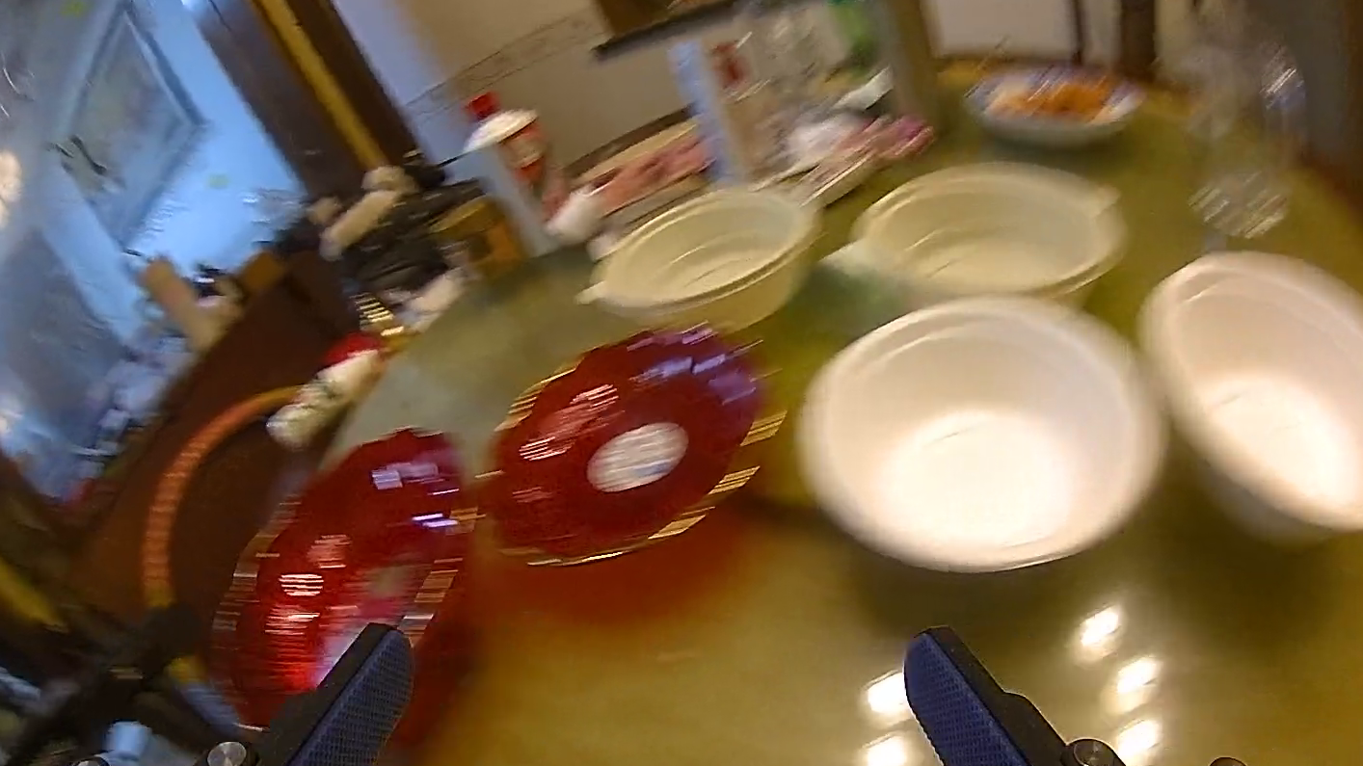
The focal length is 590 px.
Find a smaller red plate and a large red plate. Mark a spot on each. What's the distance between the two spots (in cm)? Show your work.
Smaller red plate: pixel (631, 450), depth ≈ 32.7 cm
Large red plate: pixel (341, 566), depth ≈ 35.3 cm
Difference across the image ≈ 21.2 cm
Depth difference = 35.3 - 32.7 = 2.6 cm
Straight-line distance = √(difference across the image² + depth difference²) = √(21.2² + 2.6²) = 21.4 cm
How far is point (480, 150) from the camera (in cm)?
51.5
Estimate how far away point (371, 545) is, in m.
0.358
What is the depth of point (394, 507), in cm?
35.2
